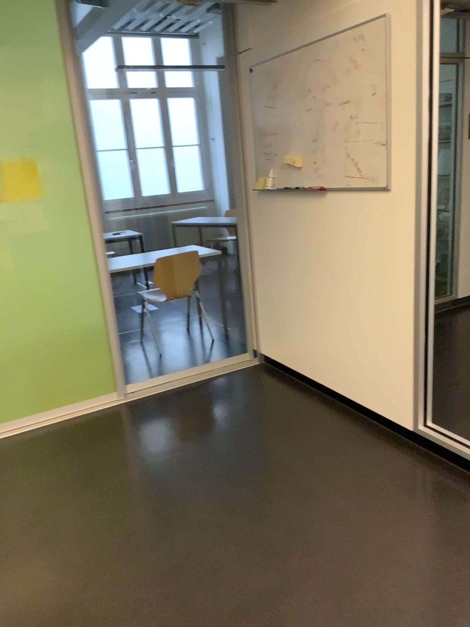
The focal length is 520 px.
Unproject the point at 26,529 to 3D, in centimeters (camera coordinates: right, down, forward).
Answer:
(-91, 97, 229)

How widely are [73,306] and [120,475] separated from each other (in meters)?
1.15

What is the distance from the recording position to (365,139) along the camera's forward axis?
100 inches

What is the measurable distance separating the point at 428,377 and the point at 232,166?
203cm

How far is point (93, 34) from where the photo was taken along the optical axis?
10.2 ft

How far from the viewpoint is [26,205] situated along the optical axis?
304 centimetres

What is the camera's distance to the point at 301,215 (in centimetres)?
316

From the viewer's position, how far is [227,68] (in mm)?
3555

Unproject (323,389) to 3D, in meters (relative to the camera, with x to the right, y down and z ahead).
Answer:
(0.57, 0.52, 3.31)

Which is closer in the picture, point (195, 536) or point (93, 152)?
point (195, 536)

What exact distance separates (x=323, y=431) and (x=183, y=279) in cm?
191

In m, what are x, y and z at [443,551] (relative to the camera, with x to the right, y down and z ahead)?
(0.79, 0.92, 1.96)

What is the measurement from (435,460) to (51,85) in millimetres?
2874

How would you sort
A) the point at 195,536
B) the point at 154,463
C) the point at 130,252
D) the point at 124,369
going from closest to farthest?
the point at 195,536 → the point at 154,463 → the point at 124,369 → the point at 130,252

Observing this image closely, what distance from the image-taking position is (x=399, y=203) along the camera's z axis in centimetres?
244

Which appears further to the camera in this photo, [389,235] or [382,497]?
[389,235]

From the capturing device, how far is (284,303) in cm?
355

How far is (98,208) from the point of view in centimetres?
328

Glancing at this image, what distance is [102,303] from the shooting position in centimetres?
337

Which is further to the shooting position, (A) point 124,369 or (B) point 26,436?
(A) point 124,369

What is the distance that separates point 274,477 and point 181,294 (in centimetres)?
219

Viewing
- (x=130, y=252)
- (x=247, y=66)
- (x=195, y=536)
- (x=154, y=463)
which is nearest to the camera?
(x=195, y=536)

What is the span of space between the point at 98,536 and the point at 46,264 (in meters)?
1.65
